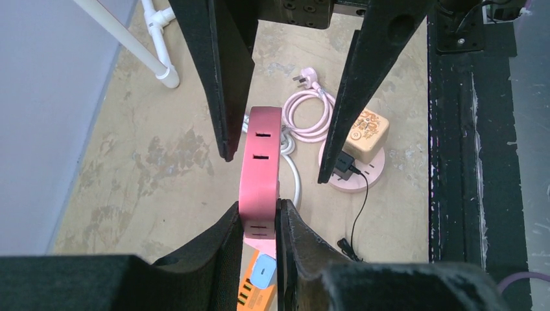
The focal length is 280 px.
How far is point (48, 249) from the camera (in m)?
0.579
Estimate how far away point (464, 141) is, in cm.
41.8
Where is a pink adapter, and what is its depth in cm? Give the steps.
Pixel: (258, 189)
Endpoints: (240, 180), (278, 182)
Apparent span = sqrt((278 - 240)**2 + (182 - 180)**2) = 38 px
Actual span ~ 1.7 cm
Depth = focal length * actual span / apparent span = 280 * 1.7 / 38 = 12.5 cm
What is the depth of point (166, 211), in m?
0.525
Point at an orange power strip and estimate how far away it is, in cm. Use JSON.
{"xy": [255, 298], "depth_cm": 40.4}
